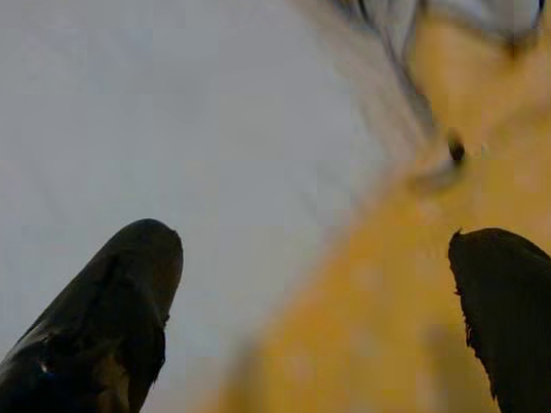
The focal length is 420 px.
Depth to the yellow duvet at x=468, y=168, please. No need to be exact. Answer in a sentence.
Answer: The range from the camera to the yellow duvet at x=468, y=168 is 19 cm.
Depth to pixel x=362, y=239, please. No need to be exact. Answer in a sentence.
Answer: The range from the camera to pixel x=362, y=239 is 18 cm.
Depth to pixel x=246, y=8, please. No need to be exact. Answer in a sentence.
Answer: The range from the camera to pixel x=246, y=8 is 34 cm.
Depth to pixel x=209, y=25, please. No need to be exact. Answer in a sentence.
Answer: The range from the camera to pixel x=209, y=25 is 32 cm.
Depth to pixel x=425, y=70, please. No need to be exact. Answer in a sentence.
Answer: The range from the camera to pixel x=425, y=70 is 24 cm.
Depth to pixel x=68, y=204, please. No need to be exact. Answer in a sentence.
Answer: The range from the camera to pixel x=68, y=204 is 21 cm.
